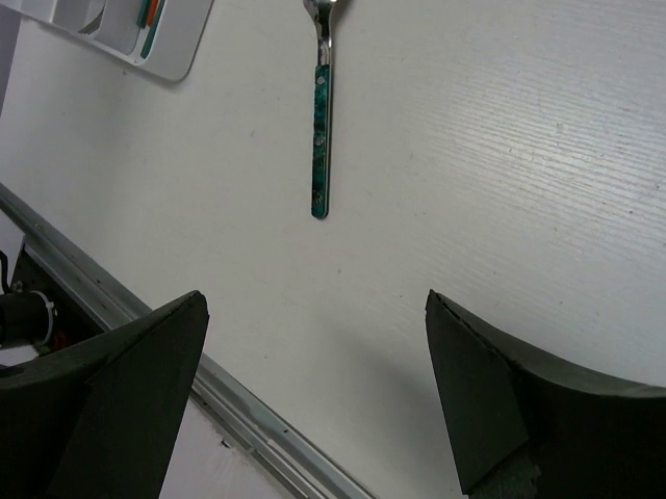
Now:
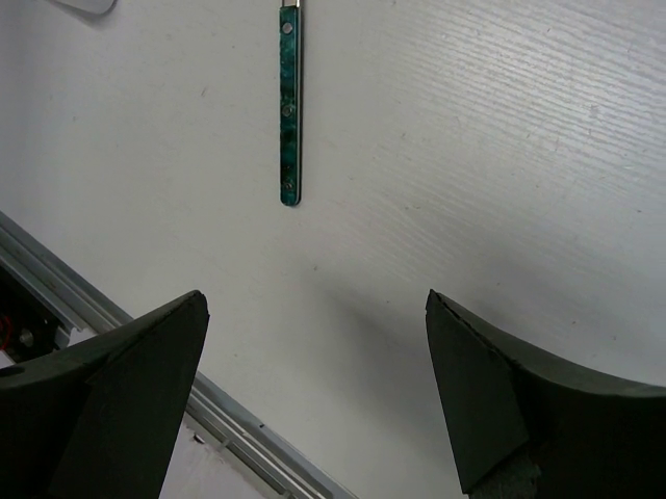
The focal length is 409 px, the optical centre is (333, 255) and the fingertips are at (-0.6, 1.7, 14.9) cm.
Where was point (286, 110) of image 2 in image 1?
[318, 141]
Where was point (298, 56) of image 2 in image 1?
[329, 101]
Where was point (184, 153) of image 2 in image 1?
[233, 182]
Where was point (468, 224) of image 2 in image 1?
[466, 224]
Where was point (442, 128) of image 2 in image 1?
[442, 148]
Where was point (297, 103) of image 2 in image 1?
[326, 136]
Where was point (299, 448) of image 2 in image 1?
[319, 450]
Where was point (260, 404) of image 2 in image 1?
[287, 406]
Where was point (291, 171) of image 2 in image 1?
[321, 189]
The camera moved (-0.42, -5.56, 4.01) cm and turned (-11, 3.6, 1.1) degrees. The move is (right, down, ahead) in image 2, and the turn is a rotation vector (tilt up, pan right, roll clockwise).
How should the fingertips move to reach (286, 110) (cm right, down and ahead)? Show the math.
In image 1: (318, 141)
Lens distortion: small
Without the rotation = (318, 141) rotated by (11, -3.6, -1.1) degrees = (287, 50)
Parallax in y = 50 - 110 = -60 px
Pixels from centre = 50 - 255 = -205 px
Depth = (focal length * move down - pixels from centre * move ahead) / parallax = (409 * (-5.56) - (-205) * 4.01) / (-60) = (-2274.04 - (-822.05)) / (-60) = -1451.99 / (-60) = 24.2 cm
Right of the camera = (x - centre x) * depth / focal length = (286 - 333) * 24.2 / 409 = -2.8 cm
Down from the camera = (y - centre y) * depth / focal length = (110 - 255) * 24.2 / 409 = -8.6 cm
Offset = (right, down, depth) - fingertips = (-2.8, -8.6, 24.2) - (-0.6, 1.7, 14.9) = (-2.2, -10.3, 9.3) cm
Between the fingers? no
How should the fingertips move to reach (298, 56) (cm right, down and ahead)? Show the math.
In image 1: (329, 101)
Lens distortion: small
Without the rotation = (329, 101) rotated by (11, -3.6, -1.1) degrees = (297, 3)
Parallax in y = 3 - 56 = -53 px
Pixels from centre = 3 - 255 = -252 px
Depth = (focal length * move down - pixels from centre * move ahead) / parallax = (409 * (-5.56) - (-252) * 4.01) / (-53) = (-2274.04 - (-1010.52)) / (-53) = -1263.52 / (-53) = 23.8 cm
Right of the camera = (x - centre x) * depth / focal length = (298 - 333) * 23.8 / 409 = -2.0 cm
Down from the camera = (y - centre y) * depth / focal length = (56 - 255) * 23.8 / 409 = -11.6 cm
Offset = (right, down, depth) - fingertips = (-2.0, -11.6, 23.8) - (-0.6, 1.7, 14.9) = (-1.4, -13.3, 8.9) cm
Between the fingers? no
